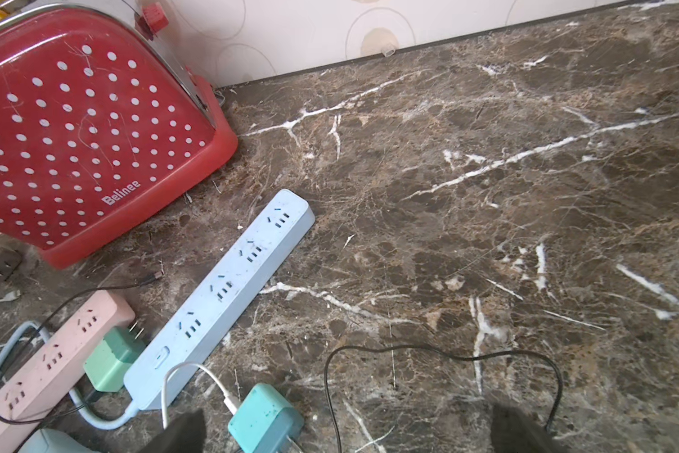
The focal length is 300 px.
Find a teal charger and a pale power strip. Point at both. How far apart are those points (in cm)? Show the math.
Teal charger: pixel (265, 425), depth ~ 23.2 cm
Pale power strip: pixel (187, 338), depth ~ 27.9 cm
Gap across the image ~ 9.9 cm
Depth gap = 27.9 - 23.2 = 4.7 cm
Straight-line distance = sqrt(gap across the image**2 + depth gap**2) = sqrt(9.9**2 + 4.7**2) = 11.0 cm
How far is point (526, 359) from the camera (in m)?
0.23
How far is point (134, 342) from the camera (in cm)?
30.9
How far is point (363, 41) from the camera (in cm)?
44.8
